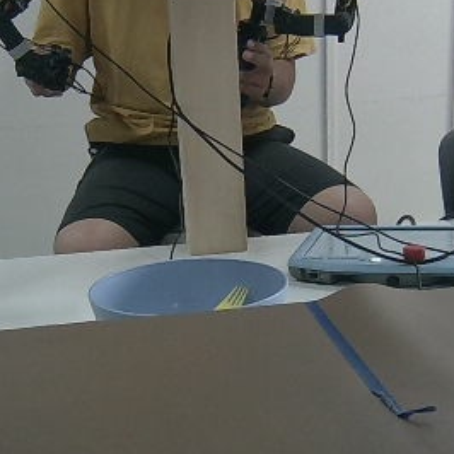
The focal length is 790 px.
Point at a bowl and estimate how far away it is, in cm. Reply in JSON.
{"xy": [180, 285], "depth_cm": 85.7}
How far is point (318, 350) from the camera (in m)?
0.585
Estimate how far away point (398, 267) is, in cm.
102.7
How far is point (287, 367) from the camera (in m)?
0.558
